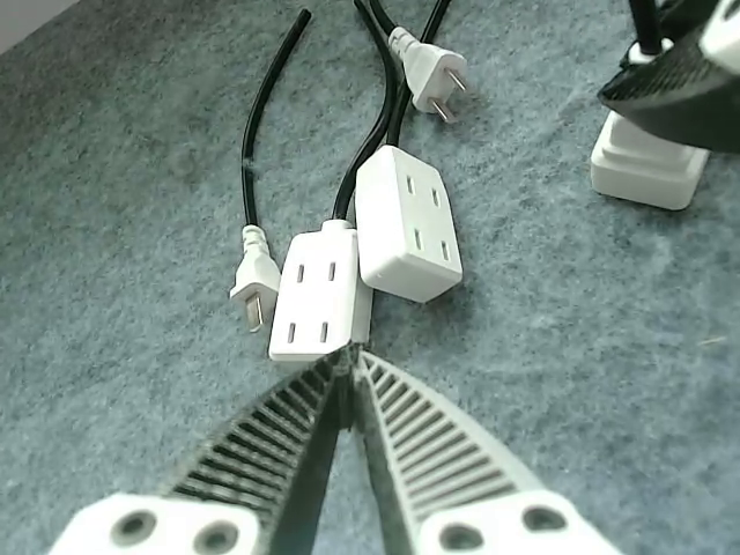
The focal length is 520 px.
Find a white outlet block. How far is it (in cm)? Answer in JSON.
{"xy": [315, 303], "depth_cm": 17.5}
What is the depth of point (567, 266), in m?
0.167
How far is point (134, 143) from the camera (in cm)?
28.1
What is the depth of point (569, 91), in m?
0.191
